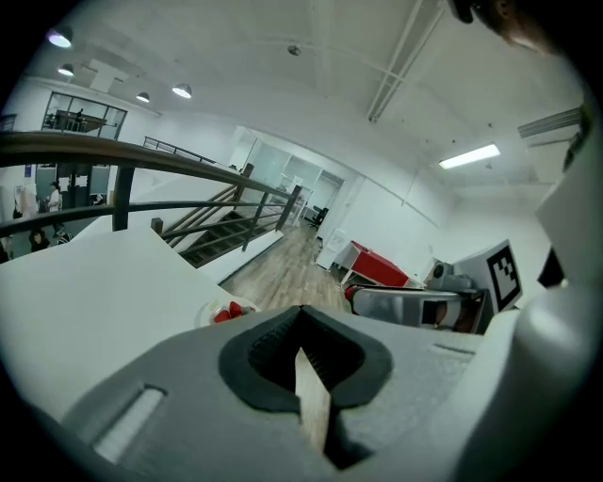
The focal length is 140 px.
Prompt: How far is the red cabinet from where the picture was taken? No need to be exact.
Response: Maybe 2.4m.

